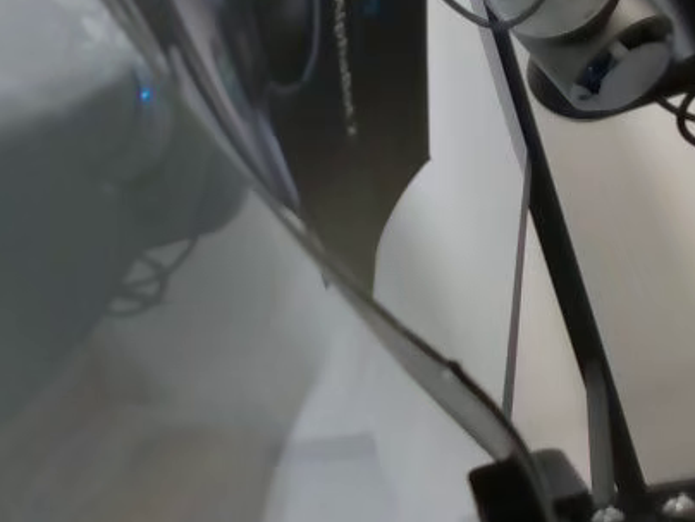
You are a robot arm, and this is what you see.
What distance separates point (687, 414) from the camera? Report lengths in cm. 168.1
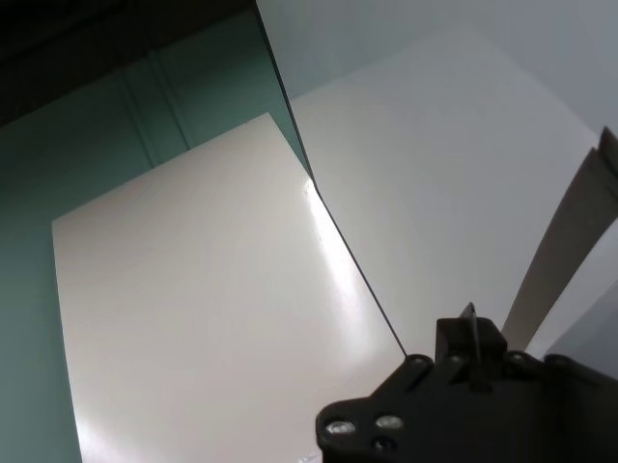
What distance separates point (203, 197) from the camera? Report lengths in cm. 193.6
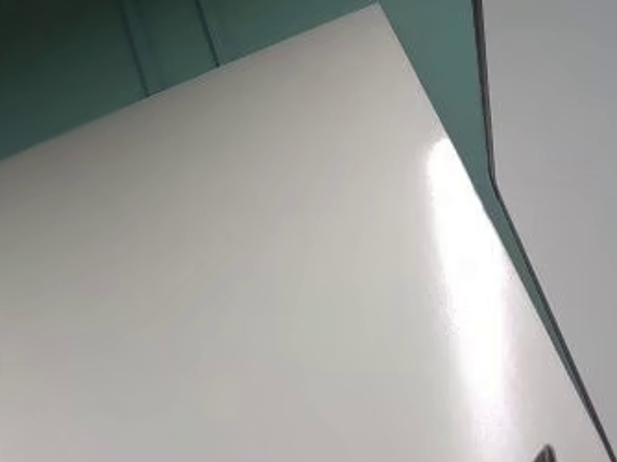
What distance separates point (370, 85) from the camera? Report lengths in cm. 195.0
